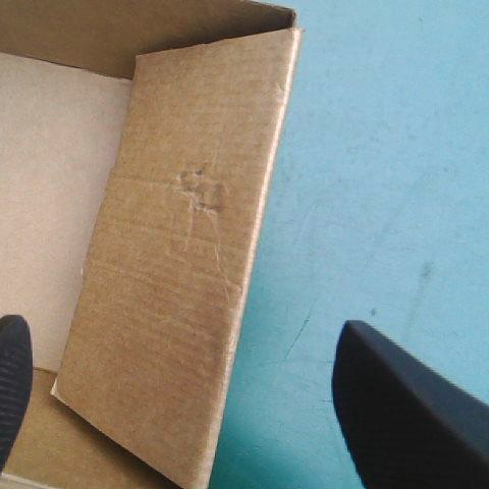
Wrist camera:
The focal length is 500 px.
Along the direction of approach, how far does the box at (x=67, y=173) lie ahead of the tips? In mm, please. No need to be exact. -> 189 mm
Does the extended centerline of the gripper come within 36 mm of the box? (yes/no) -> no
